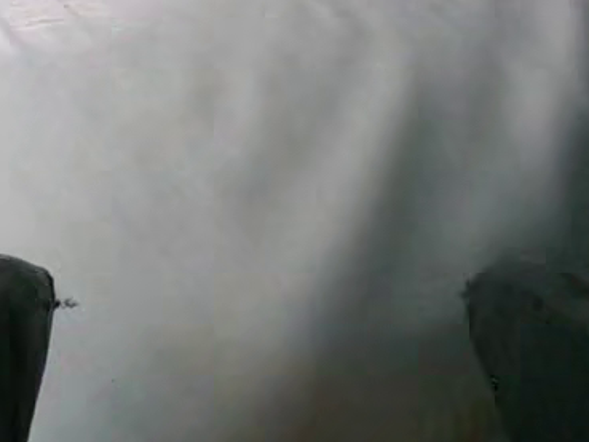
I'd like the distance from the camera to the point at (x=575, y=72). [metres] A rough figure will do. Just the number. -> 0.31
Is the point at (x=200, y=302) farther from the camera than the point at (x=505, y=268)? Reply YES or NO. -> YES
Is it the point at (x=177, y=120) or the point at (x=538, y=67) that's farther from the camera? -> point at (x=538, y=67)
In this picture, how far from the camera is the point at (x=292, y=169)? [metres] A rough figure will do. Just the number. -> 0.22
